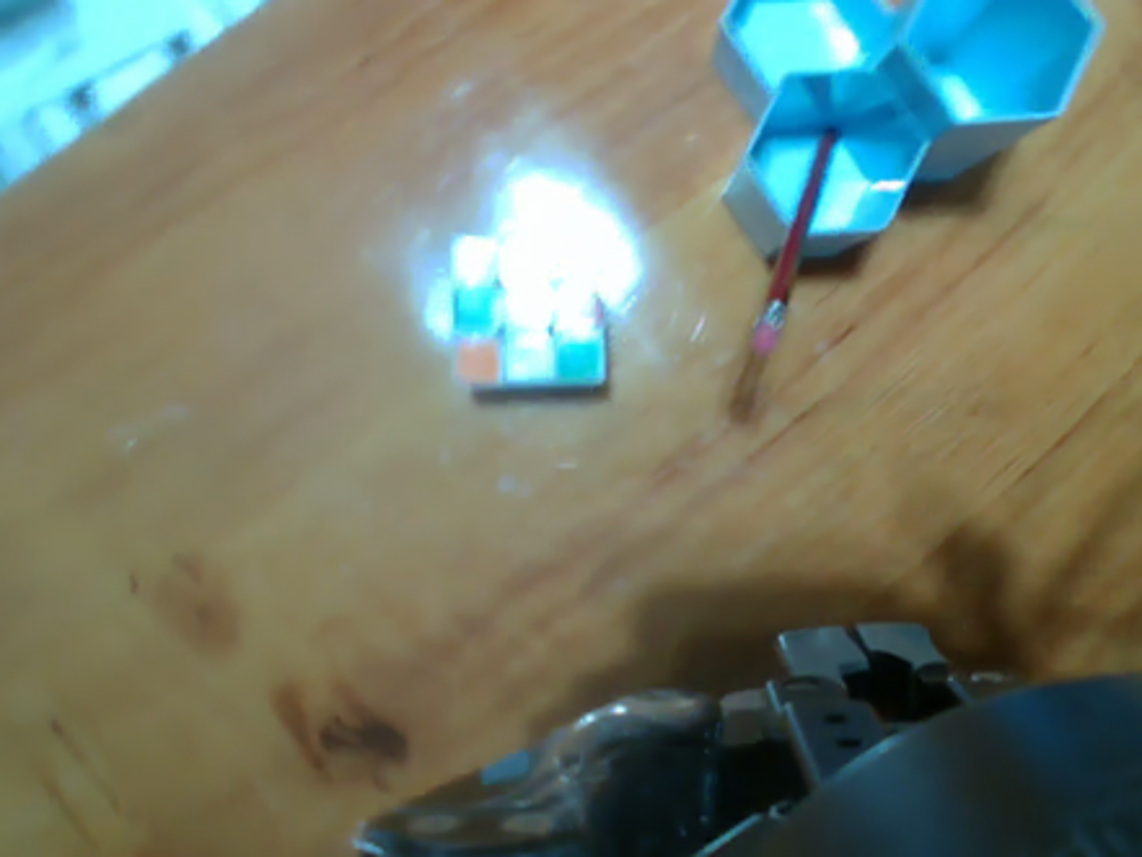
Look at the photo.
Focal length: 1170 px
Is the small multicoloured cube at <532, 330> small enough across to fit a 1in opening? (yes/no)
No
